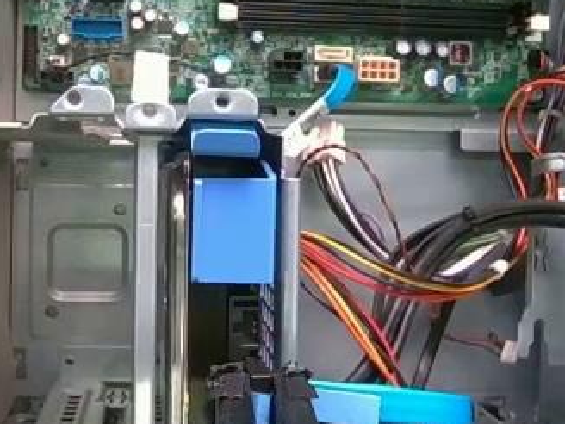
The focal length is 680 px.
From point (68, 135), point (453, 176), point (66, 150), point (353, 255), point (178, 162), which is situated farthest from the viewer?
point (453, 176)

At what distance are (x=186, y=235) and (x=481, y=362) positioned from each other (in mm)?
228

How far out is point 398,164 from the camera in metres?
0.335

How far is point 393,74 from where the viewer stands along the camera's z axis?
0.310 meters

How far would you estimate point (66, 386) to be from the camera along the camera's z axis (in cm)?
31.0

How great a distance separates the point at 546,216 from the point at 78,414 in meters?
0.201

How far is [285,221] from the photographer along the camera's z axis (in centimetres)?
18.1

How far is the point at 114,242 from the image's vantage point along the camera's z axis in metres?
0.316

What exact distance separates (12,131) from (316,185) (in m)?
0.174

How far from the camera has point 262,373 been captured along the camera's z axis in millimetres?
173

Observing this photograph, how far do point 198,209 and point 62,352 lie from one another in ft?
0.594

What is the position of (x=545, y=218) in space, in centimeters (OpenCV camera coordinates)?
(10.0, 0.2, 27.3)

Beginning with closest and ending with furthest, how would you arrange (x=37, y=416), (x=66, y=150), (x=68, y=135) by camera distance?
(x=68, y=135), (x=37, y=416), (x=66, y=150)

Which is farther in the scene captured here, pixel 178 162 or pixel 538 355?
pixel 538 355

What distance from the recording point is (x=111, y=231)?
315 millimetres

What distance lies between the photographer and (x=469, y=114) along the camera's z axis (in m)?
0.337

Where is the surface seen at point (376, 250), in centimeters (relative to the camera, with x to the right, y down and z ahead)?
(4.0, 1.6, 30.4)

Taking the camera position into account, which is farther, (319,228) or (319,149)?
(319,228)

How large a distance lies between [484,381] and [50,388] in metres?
0.210

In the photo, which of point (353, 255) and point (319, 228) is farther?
point (319, 228)

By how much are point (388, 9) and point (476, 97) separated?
6.0 cm

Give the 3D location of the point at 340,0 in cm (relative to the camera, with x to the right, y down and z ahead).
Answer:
(2.6, -9.6, 30.7)

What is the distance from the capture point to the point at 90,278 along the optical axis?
0.316 m
